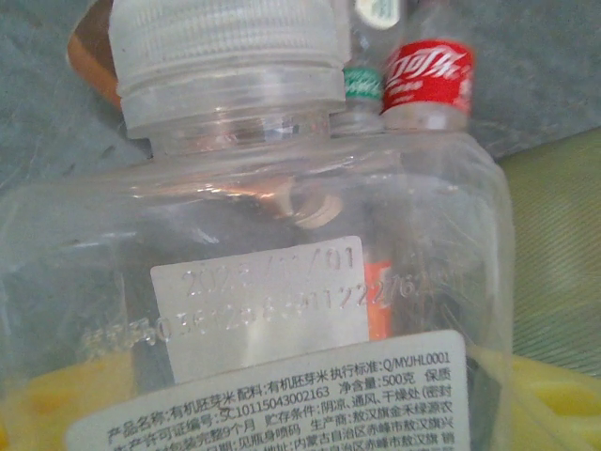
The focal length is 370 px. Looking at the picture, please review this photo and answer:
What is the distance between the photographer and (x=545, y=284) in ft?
0.738

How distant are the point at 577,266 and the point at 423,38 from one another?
0.178 metres

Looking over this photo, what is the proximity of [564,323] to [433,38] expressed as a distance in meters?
0.202

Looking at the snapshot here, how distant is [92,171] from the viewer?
0.712ft

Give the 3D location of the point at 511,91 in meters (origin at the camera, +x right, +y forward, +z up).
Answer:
(0.210, 0.357, 0.131)

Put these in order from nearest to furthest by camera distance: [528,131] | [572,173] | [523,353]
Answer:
[572,173] → [523,353] → [528,131]

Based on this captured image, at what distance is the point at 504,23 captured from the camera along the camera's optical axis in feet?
1.174

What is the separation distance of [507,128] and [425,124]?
0.509 feet

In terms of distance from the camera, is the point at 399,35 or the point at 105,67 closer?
the point at 105,67

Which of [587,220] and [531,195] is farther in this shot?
[531,195]

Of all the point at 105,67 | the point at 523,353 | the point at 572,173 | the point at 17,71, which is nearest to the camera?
the point at 105,67

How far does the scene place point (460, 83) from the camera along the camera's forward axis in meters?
0.249

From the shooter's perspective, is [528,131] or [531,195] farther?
[528,131]

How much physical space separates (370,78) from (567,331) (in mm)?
194

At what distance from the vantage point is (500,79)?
35.2 centimetres

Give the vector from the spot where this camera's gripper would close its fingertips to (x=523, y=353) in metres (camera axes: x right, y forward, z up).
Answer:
(0.154, 0.156, -0.052)

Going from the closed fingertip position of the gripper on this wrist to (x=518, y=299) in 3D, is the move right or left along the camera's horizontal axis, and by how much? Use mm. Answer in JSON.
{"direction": "right", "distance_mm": 146}

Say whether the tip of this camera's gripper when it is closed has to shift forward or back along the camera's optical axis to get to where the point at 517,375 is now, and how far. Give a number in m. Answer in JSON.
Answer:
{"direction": "back", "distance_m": 0.021}

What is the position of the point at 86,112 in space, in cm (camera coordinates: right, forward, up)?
(-12.4, 21.7, 6.8)

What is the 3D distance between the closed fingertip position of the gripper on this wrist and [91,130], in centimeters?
19.7

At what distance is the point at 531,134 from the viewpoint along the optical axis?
1.200 ft

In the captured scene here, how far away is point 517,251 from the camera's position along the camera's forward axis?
0.246 meters

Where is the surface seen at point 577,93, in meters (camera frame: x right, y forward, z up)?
(0.306, 0.397, 0.144)

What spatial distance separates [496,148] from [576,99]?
5.50 inches

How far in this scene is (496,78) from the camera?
13.77 inches

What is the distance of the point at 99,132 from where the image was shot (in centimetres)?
21.9

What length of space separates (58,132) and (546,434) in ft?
0.819
